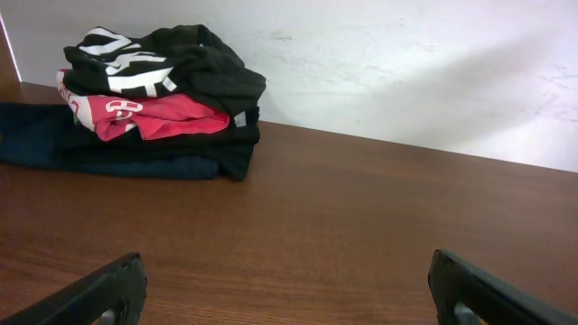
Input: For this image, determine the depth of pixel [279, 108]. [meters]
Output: ~0.610 meters
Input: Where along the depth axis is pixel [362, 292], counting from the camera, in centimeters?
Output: ~29.5 centimeters
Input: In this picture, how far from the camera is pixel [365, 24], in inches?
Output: ~20.7 inches
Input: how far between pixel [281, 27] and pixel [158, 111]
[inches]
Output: ~11.5 inches
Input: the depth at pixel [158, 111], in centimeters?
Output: ~36.1 centimeters
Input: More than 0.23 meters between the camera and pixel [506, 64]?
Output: yep
